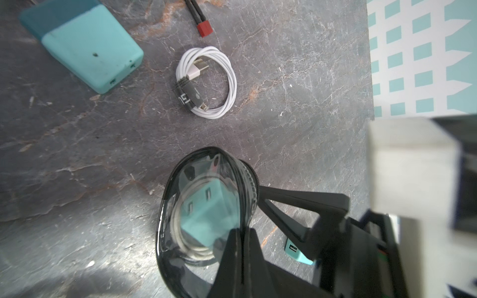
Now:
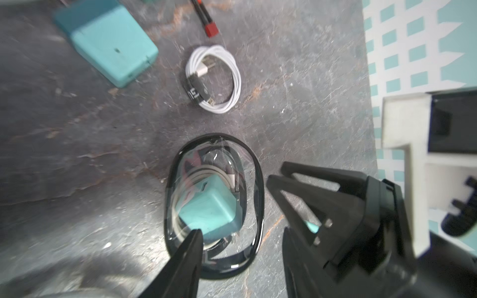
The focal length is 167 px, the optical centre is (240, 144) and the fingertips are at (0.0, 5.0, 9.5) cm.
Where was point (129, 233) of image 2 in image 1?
[115, 250]
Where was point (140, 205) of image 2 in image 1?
[127, 219]
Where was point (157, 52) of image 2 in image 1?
[142, 55]
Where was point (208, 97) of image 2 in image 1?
[200, 103]
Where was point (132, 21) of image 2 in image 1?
[113, 22]
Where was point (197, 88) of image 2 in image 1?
[188, 94]
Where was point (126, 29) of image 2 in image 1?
[105, 31]
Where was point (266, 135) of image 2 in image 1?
[263, 140]
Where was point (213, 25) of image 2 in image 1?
[207, 23]
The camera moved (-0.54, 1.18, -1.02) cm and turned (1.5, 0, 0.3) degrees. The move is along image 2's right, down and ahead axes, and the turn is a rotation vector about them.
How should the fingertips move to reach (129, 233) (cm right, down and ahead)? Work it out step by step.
In image 1: (115, 250)
Lens distortion: small
With the camera's turn undone = (115, 250) rotated by (-1.5, 0, -0.3) degrees = (113, 257)
Parallax in y = 257 - 233 = 24 px
Pixels from centre = 257 - 144 = 113 px
Depth = (focal length · move down - pixels from centre · move ahead) / parallax = (167 · 1.18 - 113 · (-1.02)) / 24 = (197.06 - (-115.26)) / 24 = 312.32 / 24 = 13.0 cm
Right of the camera ≈ -8.6 cm
Down from the camera ≈ 6.5 cm
Offset = (right, down, depth) - fingertips = (-8.6, 6.5, 13.0) - (0.0, 5.0, 9.5) = (-8.6, 1.5, 3.5) cm
Between the fingers? no
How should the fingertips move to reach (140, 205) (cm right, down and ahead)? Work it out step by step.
In image 1: (127, 219)
Lens distortion: small
With the camera's turn undone = (127, 219) rotated by (-1.5, 0, -0.3) degrees = (126, 225)
Parallax in y = 225 - 205 = 20 px
Pixels from centre = 225 - 144 = 81 px
Depth = (focal length · move down - pixels from centre · move ahead) / parallax = (167 · 1.18 - 81 · (-1.02)) / 20 = (197.06 - (-82.62)) / 20 = 279.68 / 20 = 14.0 cm
Right of the camera ≈ -8.4 cm
Down from the camera ≈ 4.8 cm
Offset = (right, down, depth) - fingertips = (-8.4, 4.8, 14.0) - (0.0, 5.0, 9.5) = (-8.4, -0.2, 4.5) cm
Between the fingers? no
